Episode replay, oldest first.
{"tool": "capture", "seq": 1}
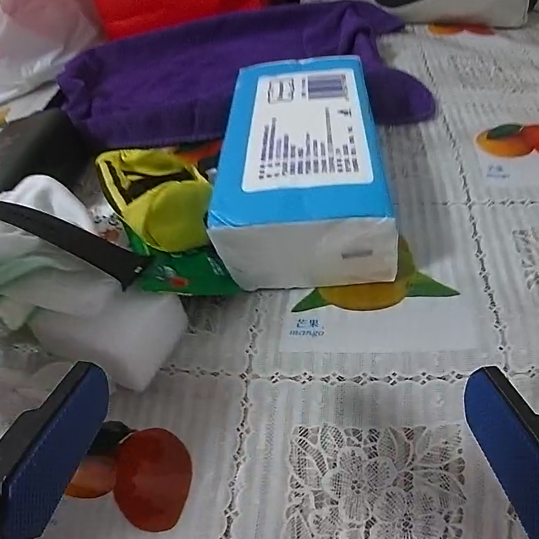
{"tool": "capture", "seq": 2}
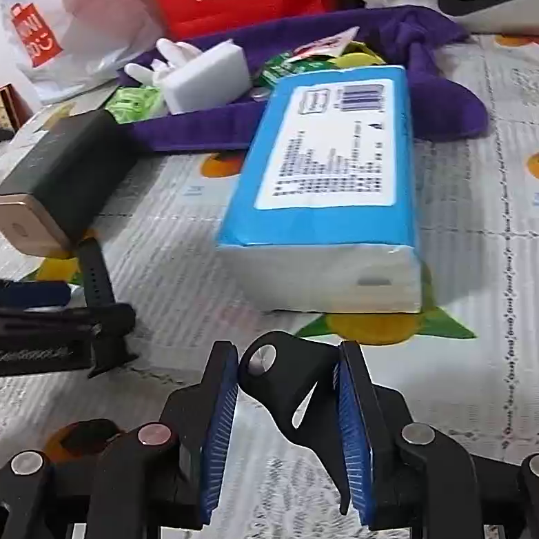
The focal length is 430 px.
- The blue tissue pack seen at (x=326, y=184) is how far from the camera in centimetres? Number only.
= 19.5
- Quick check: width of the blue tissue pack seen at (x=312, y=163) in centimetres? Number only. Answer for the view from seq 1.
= 8.6
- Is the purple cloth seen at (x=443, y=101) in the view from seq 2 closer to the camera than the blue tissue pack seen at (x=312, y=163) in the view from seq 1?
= No
